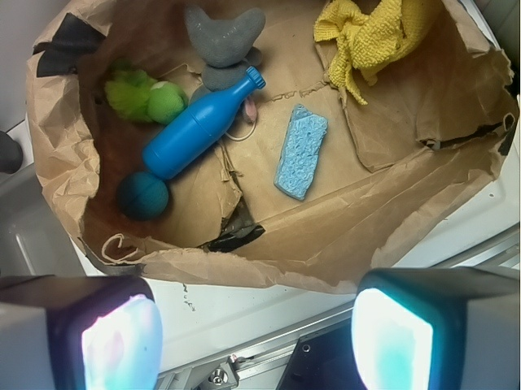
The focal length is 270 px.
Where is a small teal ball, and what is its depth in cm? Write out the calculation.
Pixel: (142, 195)
Endpoints: (119, 184), (164, 209)
Size in pixels = √((164 - 119)² + (209 - 184)²) = 51 px
Physical size ≈ 4.0 cm
Distance from the camera = focal length × physical size / size in pixels = 270 × 4.0 / 51 = 21.2 cm
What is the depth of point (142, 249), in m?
0.112
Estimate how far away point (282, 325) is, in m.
0.239
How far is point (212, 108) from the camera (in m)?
0.197
